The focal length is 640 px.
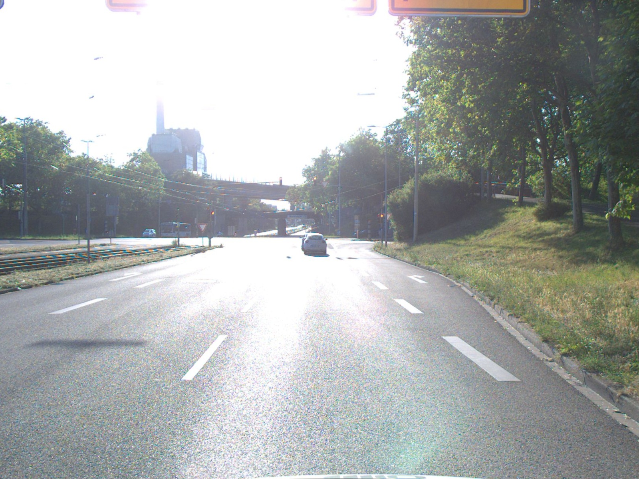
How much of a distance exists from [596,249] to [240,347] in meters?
19.0

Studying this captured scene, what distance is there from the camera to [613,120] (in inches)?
559

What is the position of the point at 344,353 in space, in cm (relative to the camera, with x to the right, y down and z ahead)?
(32, 142, 848)

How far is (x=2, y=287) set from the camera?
716 inches

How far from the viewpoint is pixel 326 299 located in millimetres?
15039

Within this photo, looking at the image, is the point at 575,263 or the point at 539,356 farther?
the point at 575,263

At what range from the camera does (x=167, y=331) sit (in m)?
10.1

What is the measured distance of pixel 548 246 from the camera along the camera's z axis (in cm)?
3050

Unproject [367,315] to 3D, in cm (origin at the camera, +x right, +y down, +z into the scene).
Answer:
(91, 137, 1211)

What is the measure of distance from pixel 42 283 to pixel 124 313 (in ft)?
30.6

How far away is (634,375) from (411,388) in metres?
2.23

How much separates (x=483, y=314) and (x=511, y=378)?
5.74 meters

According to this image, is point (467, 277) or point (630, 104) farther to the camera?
point (467, 277)

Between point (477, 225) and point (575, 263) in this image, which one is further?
point (477, 225)

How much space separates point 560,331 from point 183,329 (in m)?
5.68

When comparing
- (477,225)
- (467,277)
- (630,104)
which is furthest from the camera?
(477,225)

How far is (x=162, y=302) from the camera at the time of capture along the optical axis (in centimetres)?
1428

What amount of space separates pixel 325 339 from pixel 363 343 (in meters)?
0.73

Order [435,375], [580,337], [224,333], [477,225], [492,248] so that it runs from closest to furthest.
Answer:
[435,375]
[580,337]
[224,333]
[492,248]
[477,225]

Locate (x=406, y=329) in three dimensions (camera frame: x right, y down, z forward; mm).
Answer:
(1417, 1399, 10455)

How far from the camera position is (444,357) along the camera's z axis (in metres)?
8.02

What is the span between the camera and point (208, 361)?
783cm

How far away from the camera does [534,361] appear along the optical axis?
25.7 ft
